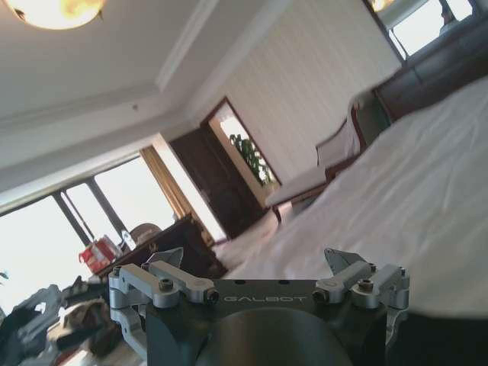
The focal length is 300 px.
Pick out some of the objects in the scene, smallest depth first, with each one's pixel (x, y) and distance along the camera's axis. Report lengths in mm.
white bed: [416, 200]; 544 mm
dark wooden cabinet: [457, 58]; 2391 mm
wooden upholstered chair: [366, 119]; 2961 mm
dark wooden cabinet: [198, 260]; 3480 mm
yellow curtain: [181, 206]; 5120 mm
dark wooden door: [201, 153]; 5209 mm
green potted plant: [247, 149]; 5228 mm

